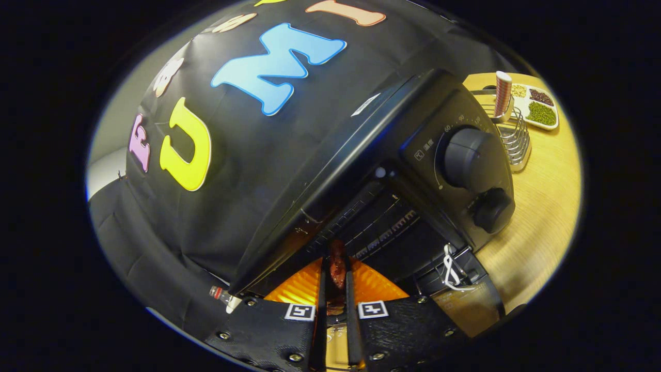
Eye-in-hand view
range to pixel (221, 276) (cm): 56.0
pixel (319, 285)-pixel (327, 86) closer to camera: pixel (319, 285)
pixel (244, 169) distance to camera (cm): 43.9
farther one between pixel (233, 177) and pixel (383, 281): pixel (233, 177)
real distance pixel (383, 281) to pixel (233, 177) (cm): 50.5
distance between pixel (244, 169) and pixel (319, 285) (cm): 45.1
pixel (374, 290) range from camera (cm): 8.2
